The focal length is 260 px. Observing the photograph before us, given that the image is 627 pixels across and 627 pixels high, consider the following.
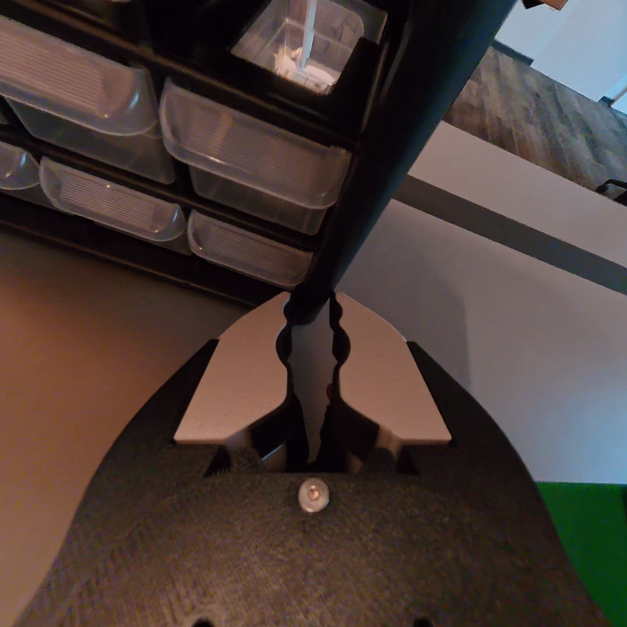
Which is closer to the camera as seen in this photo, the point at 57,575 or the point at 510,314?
the point at 57,575

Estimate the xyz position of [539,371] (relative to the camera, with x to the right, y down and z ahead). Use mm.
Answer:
(174, 45, 202)

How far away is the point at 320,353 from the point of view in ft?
0.54

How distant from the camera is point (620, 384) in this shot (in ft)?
0.71

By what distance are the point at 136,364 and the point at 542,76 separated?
4.86m

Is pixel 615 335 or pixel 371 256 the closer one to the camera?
pixel 371 256

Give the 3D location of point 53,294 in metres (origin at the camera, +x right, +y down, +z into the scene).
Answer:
(-0.138, -0.010, 0.140)

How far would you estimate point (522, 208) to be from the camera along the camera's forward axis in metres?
0.30

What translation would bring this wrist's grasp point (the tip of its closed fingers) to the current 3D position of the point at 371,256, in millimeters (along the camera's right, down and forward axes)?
(47, -37, 65)

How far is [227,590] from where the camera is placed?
0.04m

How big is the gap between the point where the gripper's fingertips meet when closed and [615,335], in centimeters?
29.9

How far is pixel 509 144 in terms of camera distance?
2.03 meters

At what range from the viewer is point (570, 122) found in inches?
102.26

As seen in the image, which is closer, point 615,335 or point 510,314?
point 510,314

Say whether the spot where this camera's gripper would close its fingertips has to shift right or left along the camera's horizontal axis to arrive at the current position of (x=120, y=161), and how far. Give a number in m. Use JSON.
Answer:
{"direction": "left", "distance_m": 0.072}

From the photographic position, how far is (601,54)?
2829 mm

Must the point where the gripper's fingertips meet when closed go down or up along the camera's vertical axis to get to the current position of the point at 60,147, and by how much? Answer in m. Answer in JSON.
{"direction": "up", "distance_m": 0.054}

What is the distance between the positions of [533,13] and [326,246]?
4.71 meters

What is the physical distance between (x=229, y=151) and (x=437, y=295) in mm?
183

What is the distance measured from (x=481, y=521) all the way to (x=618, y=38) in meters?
4.99

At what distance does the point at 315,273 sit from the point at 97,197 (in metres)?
0.10

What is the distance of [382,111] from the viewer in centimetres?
6.2

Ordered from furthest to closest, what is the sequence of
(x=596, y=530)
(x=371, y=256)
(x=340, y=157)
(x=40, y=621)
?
(x=371, y=256) → (x=596, y=530) → (x=340, y=157) → (x=40, y=621)

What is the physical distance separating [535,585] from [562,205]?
1.434 feet

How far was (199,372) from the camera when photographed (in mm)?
81

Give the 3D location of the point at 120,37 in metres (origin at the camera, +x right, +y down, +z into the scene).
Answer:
(-0.048, -0.069, 0.066)

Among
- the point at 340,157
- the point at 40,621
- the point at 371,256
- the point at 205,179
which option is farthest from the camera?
the point at 371,256
